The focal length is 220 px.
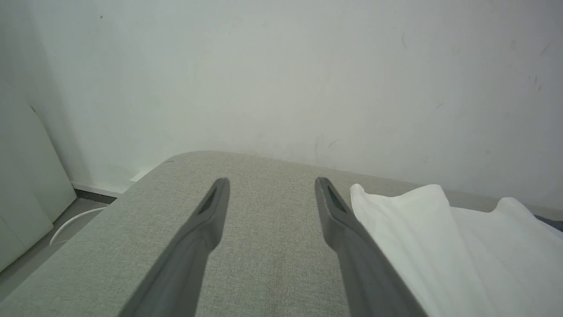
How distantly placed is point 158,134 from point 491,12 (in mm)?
782

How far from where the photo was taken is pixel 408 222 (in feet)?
0.859

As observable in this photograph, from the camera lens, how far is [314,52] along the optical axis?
43.8cm

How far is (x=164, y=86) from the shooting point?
1.704ft

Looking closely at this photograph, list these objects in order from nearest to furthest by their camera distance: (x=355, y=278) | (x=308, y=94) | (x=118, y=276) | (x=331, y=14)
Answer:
(x=355, y=278)
(x=118, y=276)
(x=331, y=14)
(x=308, y=94)

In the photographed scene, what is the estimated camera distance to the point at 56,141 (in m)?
0.653

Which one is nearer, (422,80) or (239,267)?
(239,267)

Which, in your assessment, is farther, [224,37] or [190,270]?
[224,37]

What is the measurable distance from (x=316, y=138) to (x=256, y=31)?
10.65 inches

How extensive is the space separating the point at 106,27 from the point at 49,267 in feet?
1.606

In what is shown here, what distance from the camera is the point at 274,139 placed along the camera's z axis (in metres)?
0.550

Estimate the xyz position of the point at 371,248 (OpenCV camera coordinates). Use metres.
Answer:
(0.028, 0.029, 0.064)

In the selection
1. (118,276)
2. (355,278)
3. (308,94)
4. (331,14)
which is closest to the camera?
(355,278)

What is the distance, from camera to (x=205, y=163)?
0.388 metres

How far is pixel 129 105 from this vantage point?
0.557 metres

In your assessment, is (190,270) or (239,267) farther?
(239,267)

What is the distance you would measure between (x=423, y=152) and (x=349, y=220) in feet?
1.781

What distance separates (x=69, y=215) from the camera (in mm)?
679

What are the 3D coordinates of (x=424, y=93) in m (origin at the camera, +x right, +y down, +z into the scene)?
(0.309, -0.125, 0.448)

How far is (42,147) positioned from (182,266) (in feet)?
2.749

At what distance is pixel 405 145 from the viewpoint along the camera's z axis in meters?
0.510

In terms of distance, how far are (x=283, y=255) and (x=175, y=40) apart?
0.480m

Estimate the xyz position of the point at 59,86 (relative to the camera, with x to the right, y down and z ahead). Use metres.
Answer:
(-0.579, -0.176, 0.548)
